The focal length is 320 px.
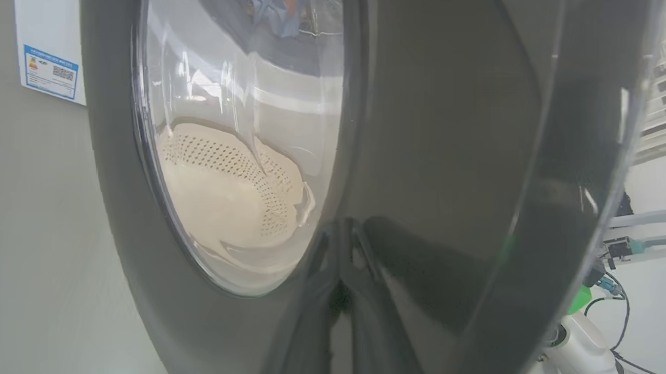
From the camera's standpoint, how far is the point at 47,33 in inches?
14.72

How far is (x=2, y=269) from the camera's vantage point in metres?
0.479

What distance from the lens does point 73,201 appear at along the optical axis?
575mm

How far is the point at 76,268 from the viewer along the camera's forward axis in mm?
538

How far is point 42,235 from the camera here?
52.8 cm

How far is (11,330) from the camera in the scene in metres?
0.456

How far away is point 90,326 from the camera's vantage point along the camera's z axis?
1.686ft

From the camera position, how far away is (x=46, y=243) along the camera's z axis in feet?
1.731

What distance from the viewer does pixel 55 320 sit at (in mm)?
491
